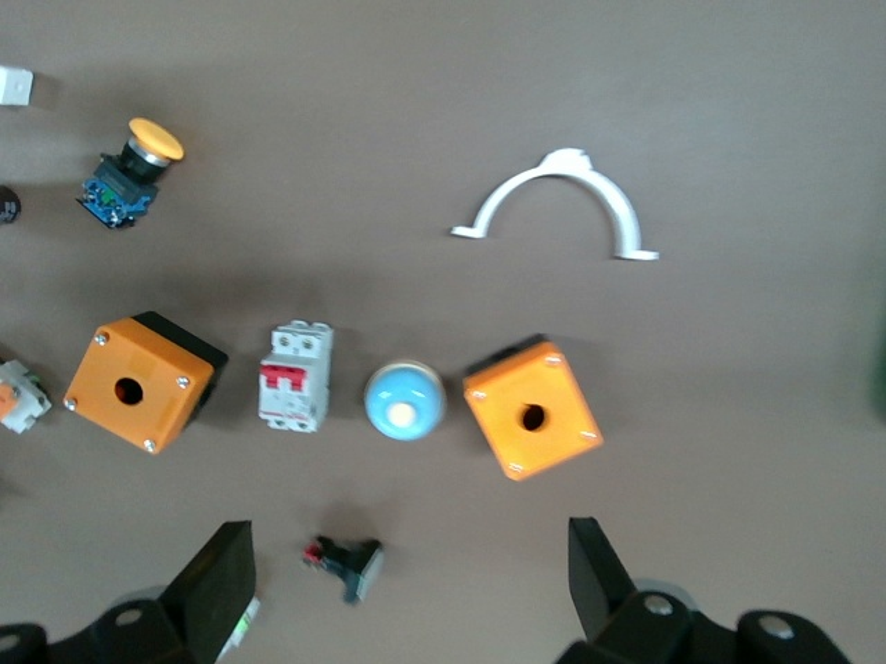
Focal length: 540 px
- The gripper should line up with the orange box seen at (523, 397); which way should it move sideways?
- Right.
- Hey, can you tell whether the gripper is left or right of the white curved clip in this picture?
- Left.
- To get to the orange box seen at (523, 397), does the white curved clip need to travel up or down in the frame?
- Down.
